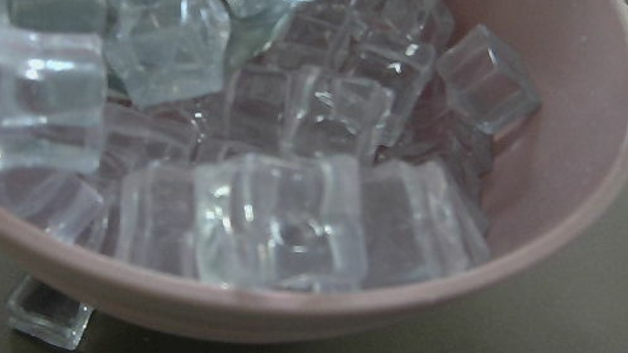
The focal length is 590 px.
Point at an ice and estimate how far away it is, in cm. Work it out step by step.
Position in the image: (489, 87)
Edge pixels: (454, 46), (517, 119)
Apparent span = √((517 − 454)² + (119 − 46)²) = 96 px
True span ≈ 3.0 cm
Distance from the camera = focal length × true span ÷ apparent span = 590 × 3.0 ÷ 96 = 18.4 cm
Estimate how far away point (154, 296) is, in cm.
9.8
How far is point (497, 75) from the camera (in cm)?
18.1
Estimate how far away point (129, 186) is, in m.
0.13
